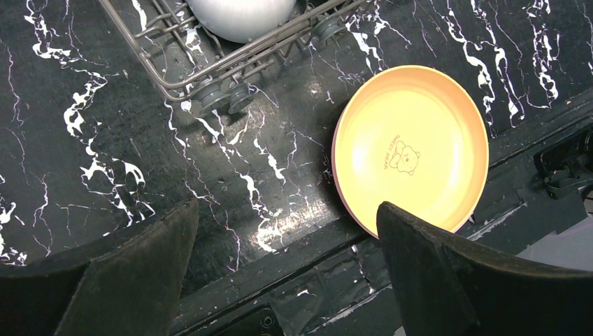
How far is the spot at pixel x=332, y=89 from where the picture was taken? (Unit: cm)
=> It's roughly 35.4 cm from the lens.
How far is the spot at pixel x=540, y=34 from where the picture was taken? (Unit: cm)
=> It's roughly 43.3 cm from the lens.
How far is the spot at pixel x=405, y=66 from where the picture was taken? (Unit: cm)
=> It's roughly 32.6 cm from the lens.
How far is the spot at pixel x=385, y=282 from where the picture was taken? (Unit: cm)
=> It's roughly 35.8 cm from the lens.
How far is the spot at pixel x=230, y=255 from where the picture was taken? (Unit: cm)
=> It's roughly 31.8 cm from the lens.
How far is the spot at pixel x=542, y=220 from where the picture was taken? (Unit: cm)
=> It's roughly 41.4 cm from the lens.
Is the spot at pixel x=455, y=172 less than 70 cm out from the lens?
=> yes
